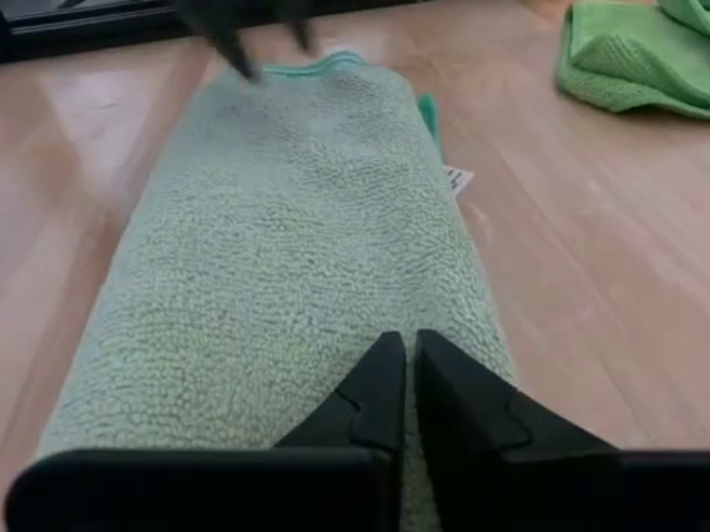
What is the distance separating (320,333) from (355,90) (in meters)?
0.130

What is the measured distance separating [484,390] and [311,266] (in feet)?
0.226

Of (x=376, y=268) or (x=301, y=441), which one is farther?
(x=376, y=268)

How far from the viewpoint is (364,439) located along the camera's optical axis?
60 mm

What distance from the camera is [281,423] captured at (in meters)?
0.099

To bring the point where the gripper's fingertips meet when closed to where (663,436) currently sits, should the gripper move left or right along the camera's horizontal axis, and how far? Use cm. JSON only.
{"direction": "right", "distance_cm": 5.0}

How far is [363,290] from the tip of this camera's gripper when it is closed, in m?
0.022

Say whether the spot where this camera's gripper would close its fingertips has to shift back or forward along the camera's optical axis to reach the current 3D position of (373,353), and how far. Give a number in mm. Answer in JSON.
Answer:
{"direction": "back", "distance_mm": 18}

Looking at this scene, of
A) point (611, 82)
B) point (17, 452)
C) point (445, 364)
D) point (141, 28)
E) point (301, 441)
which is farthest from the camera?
point (141, 28)

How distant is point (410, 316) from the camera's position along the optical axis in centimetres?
11.5

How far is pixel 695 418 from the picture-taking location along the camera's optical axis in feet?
0.311

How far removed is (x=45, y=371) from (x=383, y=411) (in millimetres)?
101

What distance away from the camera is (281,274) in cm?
13.0

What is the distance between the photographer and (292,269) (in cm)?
13.1

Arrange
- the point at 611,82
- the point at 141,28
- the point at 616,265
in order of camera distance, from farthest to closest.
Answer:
1. the point at 141,28
2. the point at 611,82
3. the point at 616,265

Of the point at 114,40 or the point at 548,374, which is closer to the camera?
the point at 548,374

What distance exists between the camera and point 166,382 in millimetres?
104

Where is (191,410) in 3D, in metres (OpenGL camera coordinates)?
(-0.034, -0.030, -0.100)

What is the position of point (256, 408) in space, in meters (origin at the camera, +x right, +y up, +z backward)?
(-0.021, -0.030, -0.102)

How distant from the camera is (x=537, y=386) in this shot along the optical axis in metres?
0.106

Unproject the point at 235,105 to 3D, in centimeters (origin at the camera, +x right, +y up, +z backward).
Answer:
(-5.1, 6.9, -20.7)

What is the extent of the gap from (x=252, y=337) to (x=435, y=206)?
0.066 m

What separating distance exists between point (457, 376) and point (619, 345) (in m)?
0.056

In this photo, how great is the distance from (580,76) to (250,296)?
7.45 inches

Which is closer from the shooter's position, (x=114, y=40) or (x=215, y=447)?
(x=215, y=447)

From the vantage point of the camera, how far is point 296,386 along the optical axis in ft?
0.346

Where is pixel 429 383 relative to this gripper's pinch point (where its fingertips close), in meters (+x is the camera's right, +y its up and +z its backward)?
(0.002, -0.002, 0.021)
